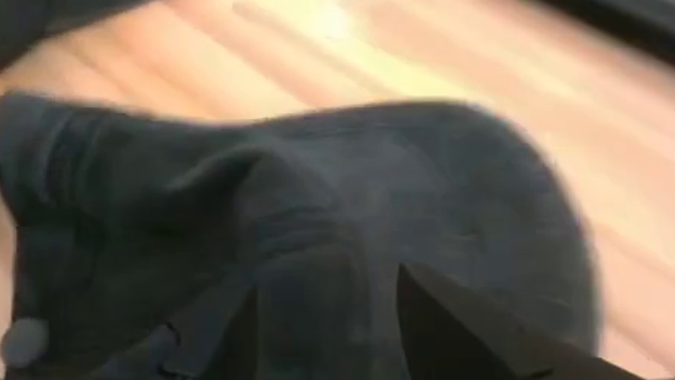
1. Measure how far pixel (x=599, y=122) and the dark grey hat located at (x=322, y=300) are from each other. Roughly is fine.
157 mm.
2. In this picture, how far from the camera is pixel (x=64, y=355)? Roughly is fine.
158 mm.
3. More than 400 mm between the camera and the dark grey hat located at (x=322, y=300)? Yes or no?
No.
